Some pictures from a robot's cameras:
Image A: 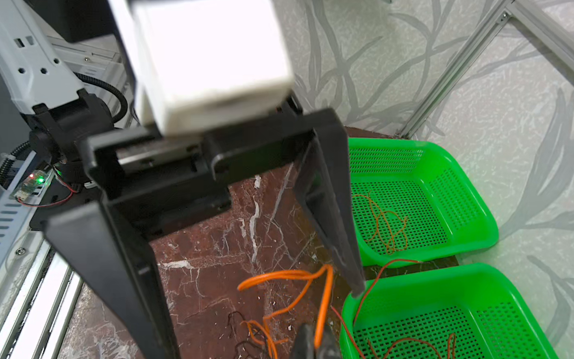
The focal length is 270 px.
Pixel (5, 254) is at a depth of 0.395 metres.
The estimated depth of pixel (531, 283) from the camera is 0.491 metres.
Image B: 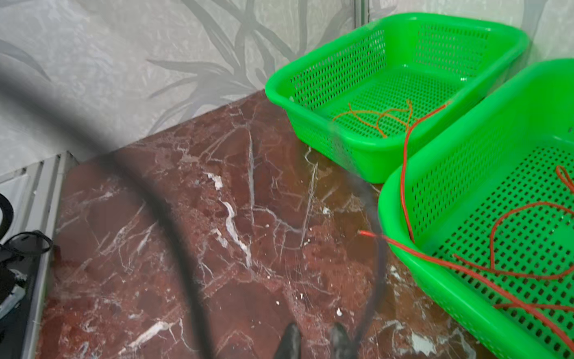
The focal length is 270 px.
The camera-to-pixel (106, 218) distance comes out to 0.438 metres.
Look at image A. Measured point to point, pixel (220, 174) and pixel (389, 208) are 0.567 metres apart.
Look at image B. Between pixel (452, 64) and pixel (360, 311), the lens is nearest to pixel (360, 311).
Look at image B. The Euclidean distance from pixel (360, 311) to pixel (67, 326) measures 0.321 metres.
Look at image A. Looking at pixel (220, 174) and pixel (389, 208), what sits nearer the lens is pixel (220, 174).
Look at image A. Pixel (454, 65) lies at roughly 0.690 metres from the camera.
